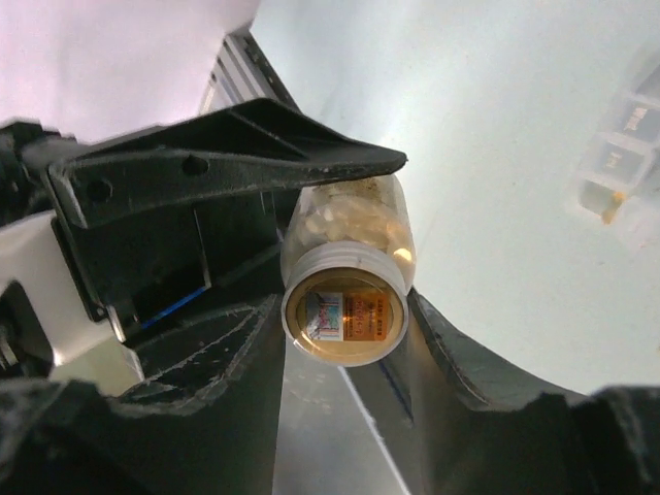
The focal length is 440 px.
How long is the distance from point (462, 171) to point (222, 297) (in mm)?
275

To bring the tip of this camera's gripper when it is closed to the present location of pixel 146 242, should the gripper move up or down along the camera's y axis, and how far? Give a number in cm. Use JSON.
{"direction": "up", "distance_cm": 2.0}

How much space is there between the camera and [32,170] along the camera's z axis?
0.215 metres

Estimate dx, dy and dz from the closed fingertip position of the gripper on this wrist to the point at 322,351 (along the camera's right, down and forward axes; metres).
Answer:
(-0.008, 0.014, -0.013)

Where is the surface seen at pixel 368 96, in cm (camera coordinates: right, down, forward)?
(4.3, -16.4, 48.1)

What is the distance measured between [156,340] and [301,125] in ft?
0.363

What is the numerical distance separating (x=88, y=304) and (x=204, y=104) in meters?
0.654

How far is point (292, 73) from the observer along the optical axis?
580 mm

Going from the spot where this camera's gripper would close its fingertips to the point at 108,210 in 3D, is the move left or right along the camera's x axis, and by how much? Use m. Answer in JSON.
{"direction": "left", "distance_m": 0.081}

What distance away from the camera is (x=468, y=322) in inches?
16.10

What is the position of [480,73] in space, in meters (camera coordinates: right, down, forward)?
(0.131, -0.151, 0.379)

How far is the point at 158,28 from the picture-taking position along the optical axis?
64.2 centimetres

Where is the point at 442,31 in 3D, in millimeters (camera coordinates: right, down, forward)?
(104, -199, 403)

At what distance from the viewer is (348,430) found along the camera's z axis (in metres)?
0.550

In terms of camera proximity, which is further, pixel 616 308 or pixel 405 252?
pixel 616 308

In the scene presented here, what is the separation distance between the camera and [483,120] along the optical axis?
380 mm

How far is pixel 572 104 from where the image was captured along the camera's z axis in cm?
32.2

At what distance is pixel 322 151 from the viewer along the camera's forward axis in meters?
0.183

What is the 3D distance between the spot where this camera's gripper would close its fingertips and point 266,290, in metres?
0.067

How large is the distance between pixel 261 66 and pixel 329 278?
58.0cm

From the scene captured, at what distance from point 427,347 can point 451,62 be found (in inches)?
14.60

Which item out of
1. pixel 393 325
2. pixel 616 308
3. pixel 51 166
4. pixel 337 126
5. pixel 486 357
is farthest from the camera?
pixel 337 126

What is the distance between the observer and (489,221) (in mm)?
384

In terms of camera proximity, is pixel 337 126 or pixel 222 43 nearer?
pixel 337 126

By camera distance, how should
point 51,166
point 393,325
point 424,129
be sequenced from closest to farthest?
point 393,325
point 51,166
point 424,129

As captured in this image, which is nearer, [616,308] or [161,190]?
[161,190]

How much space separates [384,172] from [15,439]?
15.6 cm
